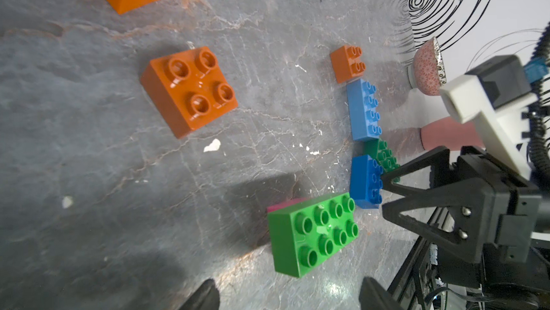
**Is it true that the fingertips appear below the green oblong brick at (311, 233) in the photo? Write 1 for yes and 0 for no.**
1.

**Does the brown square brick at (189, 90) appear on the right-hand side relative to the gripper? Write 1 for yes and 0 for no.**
0

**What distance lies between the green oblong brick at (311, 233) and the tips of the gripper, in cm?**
3.1 cm, roughly.

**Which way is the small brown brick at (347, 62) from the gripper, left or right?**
Looks like right.

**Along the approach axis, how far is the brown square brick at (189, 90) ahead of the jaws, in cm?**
4.2 cm forward.

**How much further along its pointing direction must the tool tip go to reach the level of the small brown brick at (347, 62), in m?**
0.188 m more.

